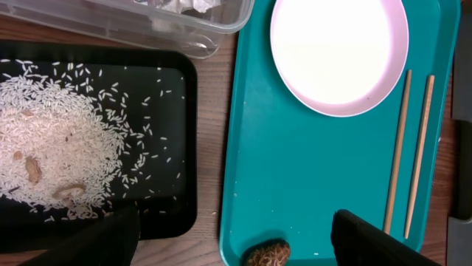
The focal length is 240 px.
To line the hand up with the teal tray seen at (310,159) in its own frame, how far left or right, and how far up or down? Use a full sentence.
Move the gripper 9.7 cm to the right and 9.5 cm down.
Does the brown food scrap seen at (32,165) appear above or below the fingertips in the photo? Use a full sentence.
The brown food scrap seen at (32,165) appears above the fingertips in the photo.
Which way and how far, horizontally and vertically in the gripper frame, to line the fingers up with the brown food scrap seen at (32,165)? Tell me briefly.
You'd move 20.5 cm to the left and 6.1 cm down.
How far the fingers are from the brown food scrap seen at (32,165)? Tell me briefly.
That's about 24.9 cm.
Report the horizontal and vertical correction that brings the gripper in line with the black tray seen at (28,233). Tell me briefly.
21.2 cm to the left and 12.6 cm down, roughly.
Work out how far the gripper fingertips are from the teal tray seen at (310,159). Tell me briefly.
It measures 23.8 cm.
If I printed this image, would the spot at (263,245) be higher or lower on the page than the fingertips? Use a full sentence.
The spot at (263,245) is lower in the image.
